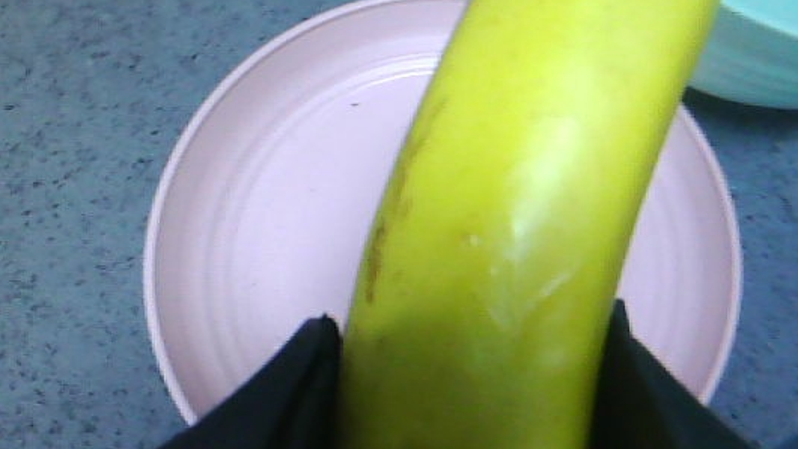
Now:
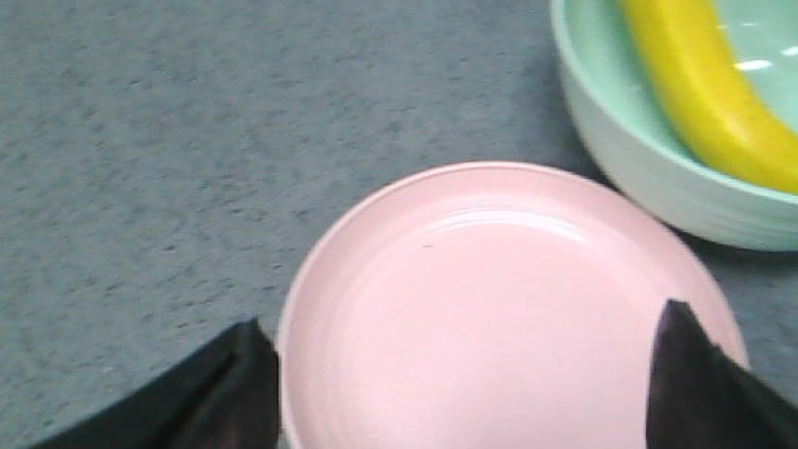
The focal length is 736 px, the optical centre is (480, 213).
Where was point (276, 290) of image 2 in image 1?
[153, 163]
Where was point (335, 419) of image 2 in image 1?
[237, 329]
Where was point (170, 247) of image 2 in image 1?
[13, 105]
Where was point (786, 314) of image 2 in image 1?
[789, 184]
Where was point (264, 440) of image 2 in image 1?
on the gripper
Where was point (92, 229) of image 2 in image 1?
out of view
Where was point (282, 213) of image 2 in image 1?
[160, 58]
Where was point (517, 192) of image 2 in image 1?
hidden
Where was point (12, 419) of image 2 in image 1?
out of view
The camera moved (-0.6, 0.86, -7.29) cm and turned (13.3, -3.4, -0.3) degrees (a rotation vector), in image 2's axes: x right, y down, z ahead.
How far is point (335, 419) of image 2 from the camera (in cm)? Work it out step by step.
Match in image 1: (237, 329)
Lens distortion: small
Corrected for the turn = (237, 329) rotated by (-13.3, 3.4, 0.3) degrees = (269, 509)
Shift in y = 509 − 419 = 90 px
Pixels from centre = 509 − 213 = 296 px
Depth = (focal length × move down − pixels from centre × move ahead) / shift = (736 × 0.86 − 296 × (-7.29)) / 90 = (632.96 − (-2157.84)) / 90 = 2790.8 / 90 = 31.0 cm
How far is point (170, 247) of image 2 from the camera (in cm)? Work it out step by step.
Match in image 1: (13, 105)
Lens distortion: small
Corrected for the turn = (13, 105) rotated by (-13.3, 3.4, 0.3) degrees = (75, 275)
Shift in x = 75 − 170 = -95 px
Pixels from centre = 75 − 480 = -405 px
Depth = (focal length × move right − pixels from centre × move ahead) / shift = (736 × (-0.6) − (-405) × (-7.29)) / (-95) = (-441.6 − 2952.45) / (-95) = -3394.05 / (-95) = 35.7 cm
